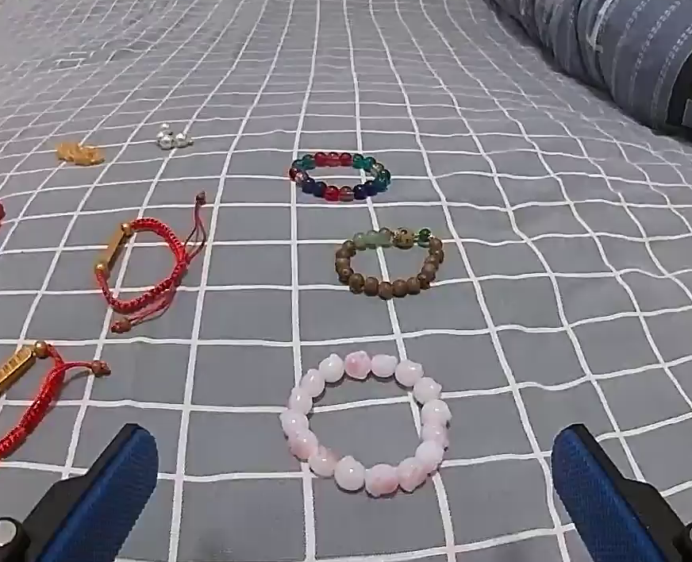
**Question:** Estimate how far from the lens the surface at (x=222, y=71) is. Answer in cm. No need to be exact. Reply in plain English.
**Answer:** It's about 53 cm away.

**Question:** Estimate how far from the lens the surface at (x=299, y=450) is. Answer in cm. No need to be exact. Reply in plain English.
**Answer:** It's about 18 cm away.

**Question:** Estimate how far from the lens the surface at (x=503, y=329) is. Answer in cm. No need to be exact. Reply in plain English.
**Answer:** It's about 24 cm away.

**Question:** Estimate how far from the lens the surface at (x=119, y=78) is. Answer in cm. No need to be exact. Reply in plain English.
**Answer:** It's about 52 cm away.

**Question:** Estimate how far from the lens the surface at (x=195, y=210) is. Answer in cm. No need to be exact. Reply in plain English.
**Answer:** It's about 30 cm away.

**Question:** Estimate how far from the lens the surface at (x=423, y=478) is. Answer in cm. No need to be exact. Reply in plain English.
**Answer:** It's about 17 cm away.

**Question:** Along the viewing direction, how far away is the surface at (x=238, y=467)? Answer in cm. No need to be exact. Reply in plain English.
**Answer:** It's roughly 18 cm from the lens.

